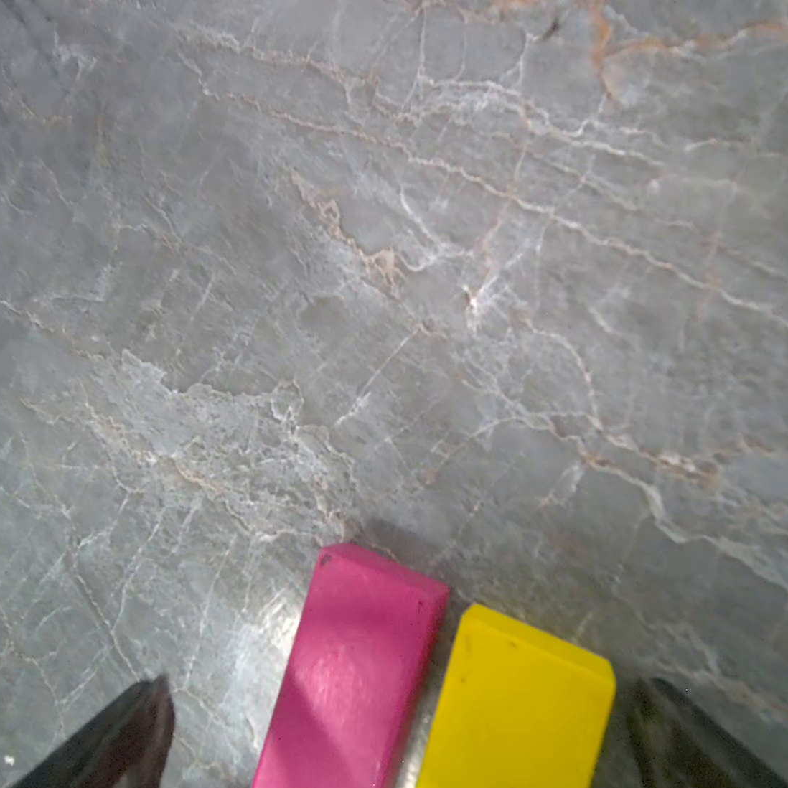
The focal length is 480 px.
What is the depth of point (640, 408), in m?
0.104
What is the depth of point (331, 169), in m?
0.138
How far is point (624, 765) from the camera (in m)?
0.098
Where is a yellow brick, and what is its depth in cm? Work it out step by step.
Location: (509, 738)
Edges: (431, 731), (593, 775)
Size in the image = √((593 - 431)² + (775 - 731)²) = 168 px
Actual size ≈ 3.1 cm
Distance from the camera = focal length × actual size / size in the image = 480 × 3.1 / 168 = 8.9 cm
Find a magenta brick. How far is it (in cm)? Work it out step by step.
Location: (346, 700)
Edges: (280, 690), (408, 728)
Size in the image = √((408 - 280)² + (728 - 690)²) = 134 px
Actual size ≈ 3.0 cm
Distance from the camera = focal length × actual size / size in the image = 480 × 3.0 / 134 = 10.7 cm
